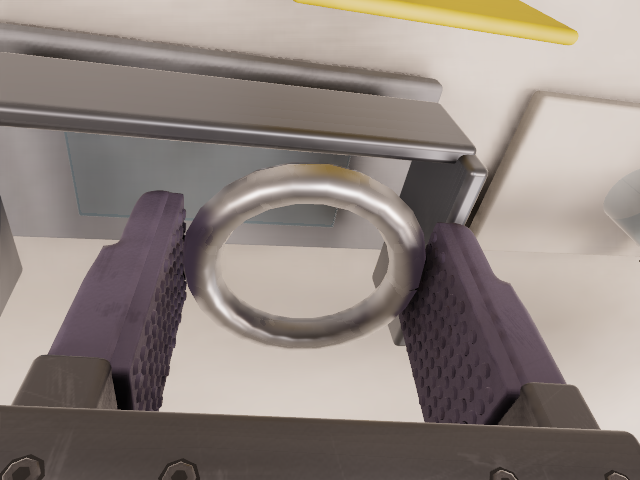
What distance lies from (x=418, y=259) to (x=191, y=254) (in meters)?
0.058

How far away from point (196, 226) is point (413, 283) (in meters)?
0.059

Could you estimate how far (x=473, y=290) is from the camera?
10.5cm

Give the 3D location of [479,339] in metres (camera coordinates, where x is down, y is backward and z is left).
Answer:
(0.021, -0.096, -0.033)

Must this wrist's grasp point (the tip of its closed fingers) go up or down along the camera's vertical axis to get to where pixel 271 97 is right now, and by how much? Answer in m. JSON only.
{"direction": "up", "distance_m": 0.044}

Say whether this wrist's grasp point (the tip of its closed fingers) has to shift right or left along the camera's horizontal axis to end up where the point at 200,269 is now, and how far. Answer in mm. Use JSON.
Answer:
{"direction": "left", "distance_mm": 26}

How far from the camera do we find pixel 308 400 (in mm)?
294

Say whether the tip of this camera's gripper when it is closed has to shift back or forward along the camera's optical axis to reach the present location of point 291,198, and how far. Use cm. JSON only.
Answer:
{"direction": "back", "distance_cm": 2.5}

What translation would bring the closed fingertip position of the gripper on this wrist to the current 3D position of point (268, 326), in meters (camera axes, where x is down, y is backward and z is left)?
(0.020, -0.007, 0.011)

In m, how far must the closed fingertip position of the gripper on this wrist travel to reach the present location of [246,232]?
0.060

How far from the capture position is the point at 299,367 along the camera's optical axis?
26.9 centimetres

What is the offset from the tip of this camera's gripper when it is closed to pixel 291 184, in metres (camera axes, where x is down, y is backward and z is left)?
(-0.018, 0.027, 0.002)

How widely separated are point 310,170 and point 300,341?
0.191 feet

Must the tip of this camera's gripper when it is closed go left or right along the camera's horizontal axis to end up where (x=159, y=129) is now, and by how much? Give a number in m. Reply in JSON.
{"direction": "left", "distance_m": 0.032}

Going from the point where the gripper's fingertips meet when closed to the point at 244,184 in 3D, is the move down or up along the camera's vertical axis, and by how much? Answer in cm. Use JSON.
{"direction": "up", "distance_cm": 1.9}

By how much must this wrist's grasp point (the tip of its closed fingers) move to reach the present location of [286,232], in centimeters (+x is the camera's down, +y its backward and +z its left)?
(-0.9, -5.7, 0.9)

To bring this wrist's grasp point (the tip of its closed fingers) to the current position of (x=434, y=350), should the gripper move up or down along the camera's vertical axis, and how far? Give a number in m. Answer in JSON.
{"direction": "down", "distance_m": 0.022}

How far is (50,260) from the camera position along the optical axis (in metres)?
0.193

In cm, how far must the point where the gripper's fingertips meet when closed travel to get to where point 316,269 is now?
8.9

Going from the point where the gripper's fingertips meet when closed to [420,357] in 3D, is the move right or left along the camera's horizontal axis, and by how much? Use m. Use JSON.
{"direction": "right", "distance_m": 0.032}
